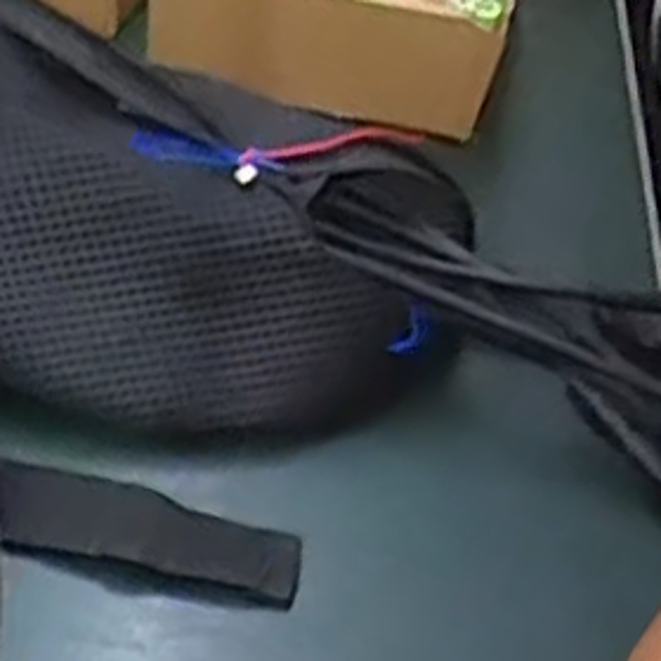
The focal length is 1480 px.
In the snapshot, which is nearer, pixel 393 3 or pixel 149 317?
pixel 149 317

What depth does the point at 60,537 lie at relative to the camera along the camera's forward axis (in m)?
0.42

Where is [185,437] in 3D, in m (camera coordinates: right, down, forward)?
(-0.045, 0.033, 0.458)

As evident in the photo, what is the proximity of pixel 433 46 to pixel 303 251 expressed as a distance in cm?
14.2

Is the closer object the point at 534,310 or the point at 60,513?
the point at 60,513

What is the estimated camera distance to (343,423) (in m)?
0.47

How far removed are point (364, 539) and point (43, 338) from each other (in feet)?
0.38

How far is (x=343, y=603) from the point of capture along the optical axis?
0.43 meters

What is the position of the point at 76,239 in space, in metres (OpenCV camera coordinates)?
(-0.079, -0.028, 0.459)

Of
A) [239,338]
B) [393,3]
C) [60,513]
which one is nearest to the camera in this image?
[60,513]

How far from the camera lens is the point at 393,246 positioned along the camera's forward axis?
1.571 feet

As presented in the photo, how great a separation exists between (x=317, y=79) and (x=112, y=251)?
0.17 m

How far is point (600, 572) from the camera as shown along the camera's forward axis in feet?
1.47

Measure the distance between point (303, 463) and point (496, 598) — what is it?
7.2 centimetres

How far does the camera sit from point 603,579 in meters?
0.45

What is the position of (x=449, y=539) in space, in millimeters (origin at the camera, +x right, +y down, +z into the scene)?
(36, 63, 450)

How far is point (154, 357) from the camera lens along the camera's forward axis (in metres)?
0.46

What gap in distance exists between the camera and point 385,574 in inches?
17.14

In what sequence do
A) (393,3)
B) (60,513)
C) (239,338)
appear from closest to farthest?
(60,513) < (239,338) < (393,3)

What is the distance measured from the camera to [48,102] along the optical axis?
0.46 m

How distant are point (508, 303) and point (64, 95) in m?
0.15

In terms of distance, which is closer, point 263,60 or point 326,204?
point 326,204

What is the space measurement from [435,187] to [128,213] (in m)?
0.10
